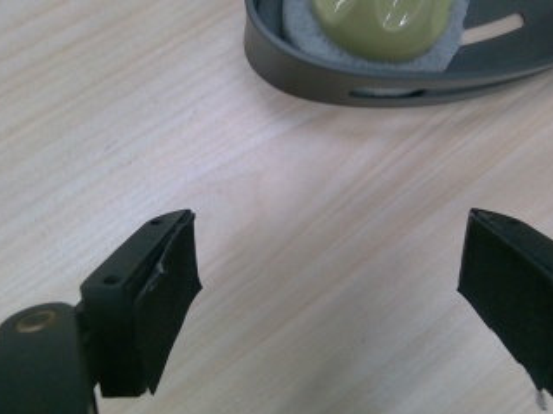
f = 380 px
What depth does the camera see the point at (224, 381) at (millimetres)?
171
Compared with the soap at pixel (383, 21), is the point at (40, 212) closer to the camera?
No
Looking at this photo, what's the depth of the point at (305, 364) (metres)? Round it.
0.17
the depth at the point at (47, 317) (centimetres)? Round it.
7
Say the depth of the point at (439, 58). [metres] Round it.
0.16
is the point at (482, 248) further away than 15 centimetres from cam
No
